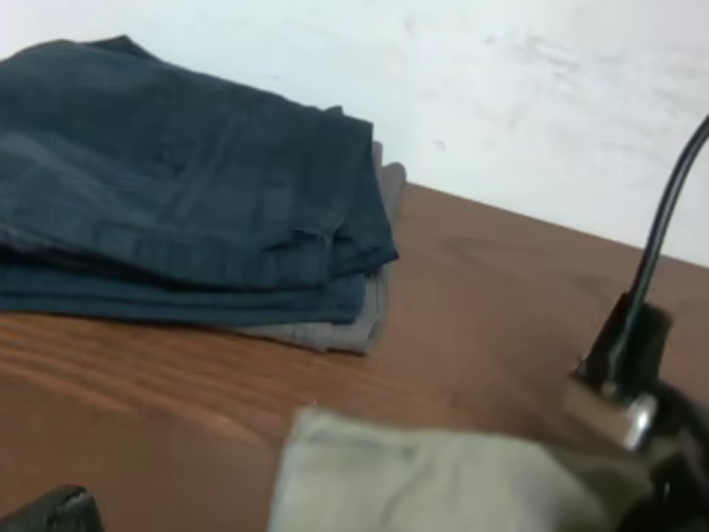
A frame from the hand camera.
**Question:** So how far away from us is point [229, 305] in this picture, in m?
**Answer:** 0.374m

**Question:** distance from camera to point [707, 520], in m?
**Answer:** 0.177m

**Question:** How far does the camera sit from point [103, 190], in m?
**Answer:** 0.383m

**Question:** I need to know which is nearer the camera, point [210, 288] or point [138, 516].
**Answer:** Point [138, 516]

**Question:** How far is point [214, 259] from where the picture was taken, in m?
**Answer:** 0.367m

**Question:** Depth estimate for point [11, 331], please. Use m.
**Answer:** 0.343m

